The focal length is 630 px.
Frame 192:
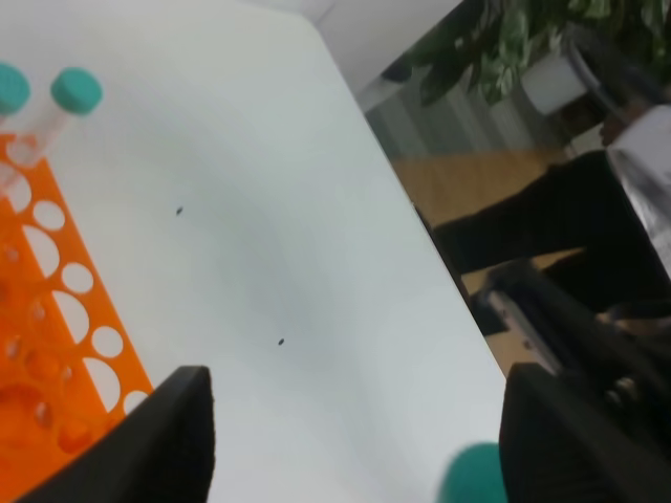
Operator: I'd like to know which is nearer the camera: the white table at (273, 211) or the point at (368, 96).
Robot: the white table at (273, 211)
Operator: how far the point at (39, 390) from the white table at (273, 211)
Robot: 12.5 inches
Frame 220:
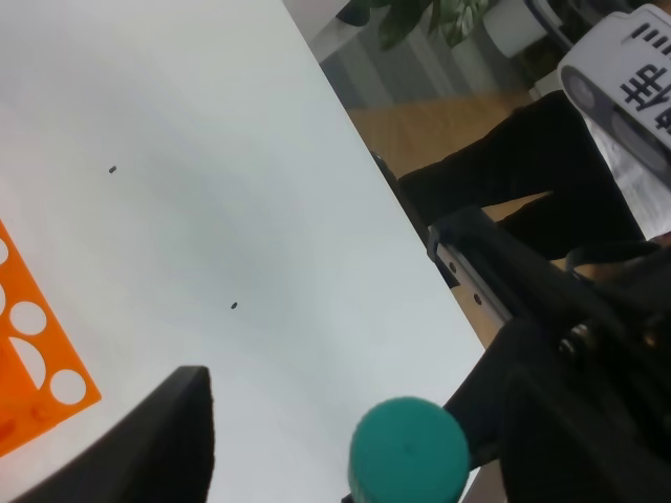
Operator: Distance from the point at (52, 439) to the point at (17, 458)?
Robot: 0.9 inches
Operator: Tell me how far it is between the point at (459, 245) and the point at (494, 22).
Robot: 178.3 inches
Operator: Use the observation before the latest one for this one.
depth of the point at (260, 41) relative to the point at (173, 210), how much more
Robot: 8.1 inches
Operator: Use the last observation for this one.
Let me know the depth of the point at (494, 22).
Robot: 172.6 inches
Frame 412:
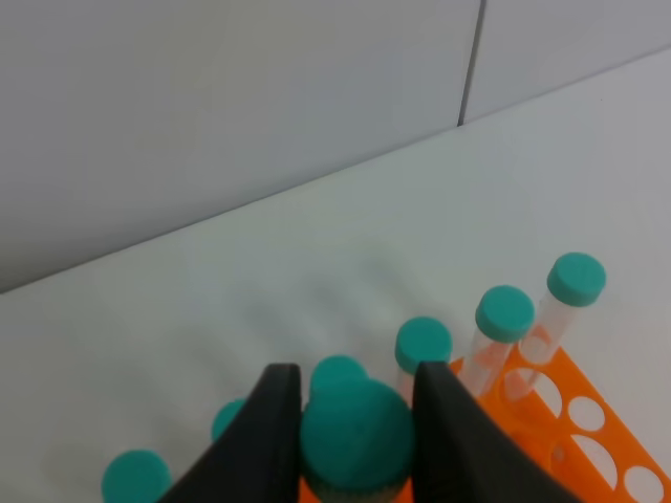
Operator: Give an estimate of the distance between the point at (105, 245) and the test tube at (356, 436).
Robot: 14.4 inches
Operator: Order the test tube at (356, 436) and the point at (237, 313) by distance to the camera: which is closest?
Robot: the test tube at (356, 436)
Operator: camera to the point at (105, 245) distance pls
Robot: 17.0 inches
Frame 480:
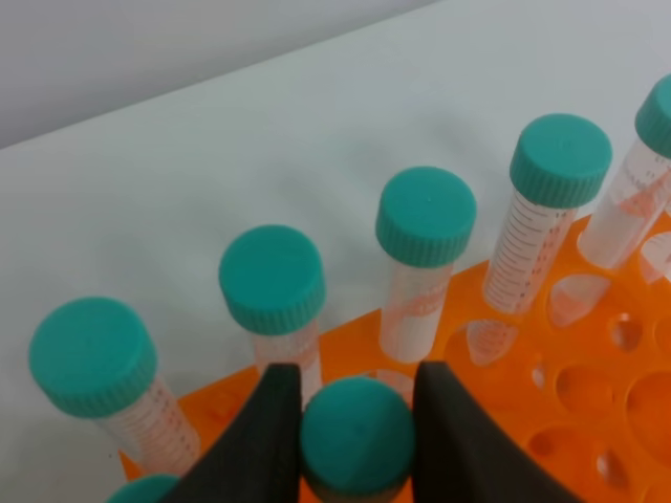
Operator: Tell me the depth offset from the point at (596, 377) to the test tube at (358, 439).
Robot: -3.7 inches
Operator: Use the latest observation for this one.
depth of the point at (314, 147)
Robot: 12.6 inches
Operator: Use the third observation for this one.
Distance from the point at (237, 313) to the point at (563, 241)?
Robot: 9.0 inches
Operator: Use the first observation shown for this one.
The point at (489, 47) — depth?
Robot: 75.1 inches
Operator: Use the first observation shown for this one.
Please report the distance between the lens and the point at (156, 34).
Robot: 25.1 inches
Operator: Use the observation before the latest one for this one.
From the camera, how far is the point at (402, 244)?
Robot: 17.3 inches
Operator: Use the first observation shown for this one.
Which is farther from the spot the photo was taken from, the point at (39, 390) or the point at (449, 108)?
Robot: the point at (449, 108)
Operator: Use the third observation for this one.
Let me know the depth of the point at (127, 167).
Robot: 15.3 inches
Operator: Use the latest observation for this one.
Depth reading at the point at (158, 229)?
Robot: 11.3 inches
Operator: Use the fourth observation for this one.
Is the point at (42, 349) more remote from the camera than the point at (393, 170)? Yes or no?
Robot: no
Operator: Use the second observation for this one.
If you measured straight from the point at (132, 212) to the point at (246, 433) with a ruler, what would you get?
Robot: 7.8 inches
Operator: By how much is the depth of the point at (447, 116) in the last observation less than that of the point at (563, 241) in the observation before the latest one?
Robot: 4.2 inches
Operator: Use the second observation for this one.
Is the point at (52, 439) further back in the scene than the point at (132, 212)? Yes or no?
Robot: no
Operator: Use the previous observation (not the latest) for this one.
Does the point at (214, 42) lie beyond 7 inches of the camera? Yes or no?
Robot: yes
